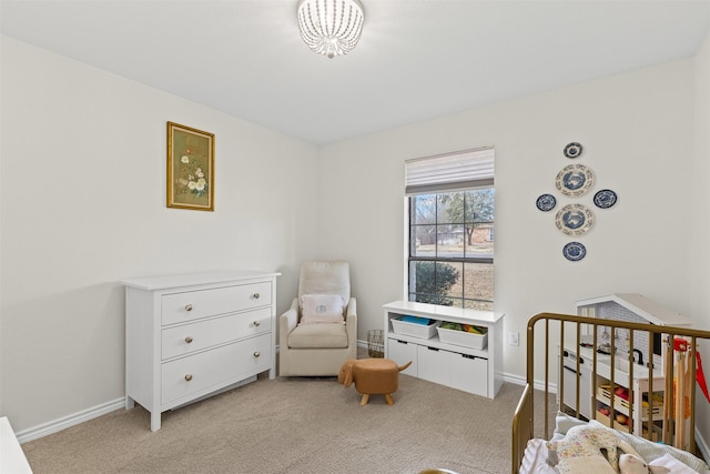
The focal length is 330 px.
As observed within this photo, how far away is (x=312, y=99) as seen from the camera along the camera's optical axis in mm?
2834

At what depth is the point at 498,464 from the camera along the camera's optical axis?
1834 mm

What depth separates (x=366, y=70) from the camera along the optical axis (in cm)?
235

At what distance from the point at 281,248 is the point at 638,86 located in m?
3.38

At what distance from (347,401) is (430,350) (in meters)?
0.85

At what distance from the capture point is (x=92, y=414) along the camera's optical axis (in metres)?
2.31

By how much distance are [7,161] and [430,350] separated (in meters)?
3.25

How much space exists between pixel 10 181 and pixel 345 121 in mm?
2552

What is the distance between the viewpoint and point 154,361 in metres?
2.18

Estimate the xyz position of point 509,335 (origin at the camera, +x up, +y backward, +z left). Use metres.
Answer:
(-0.86, -2.89, -1.35)

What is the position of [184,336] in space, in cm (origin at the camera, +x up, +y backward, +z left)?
(-71, -235, 121)

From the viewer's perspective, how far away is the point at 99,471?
1.79 metres

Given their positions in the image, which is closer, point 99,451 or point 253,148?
point 99,451

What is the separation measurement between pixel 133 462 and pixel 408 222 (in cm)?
289

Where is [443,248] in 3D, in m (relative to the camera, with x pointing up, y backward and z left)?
(-0.11, -3.41, -0.91)

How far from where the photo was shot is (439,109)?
3.07 metres

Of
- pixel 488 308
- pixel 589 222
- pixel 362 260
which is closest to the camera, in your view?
pixel 589 222

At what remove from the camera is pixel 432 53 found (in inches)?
84.8

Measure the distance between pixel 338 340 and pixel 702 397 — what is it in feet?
7.84

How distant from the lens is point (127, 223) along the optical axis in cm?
250

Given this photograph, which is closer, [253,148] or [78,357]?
[78,357]

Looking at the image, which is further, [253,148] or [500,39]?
[253,148]

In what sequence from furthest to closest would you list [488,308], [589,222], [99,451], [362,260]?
[362,260]
[488,308]
[589,222]
[99,451]
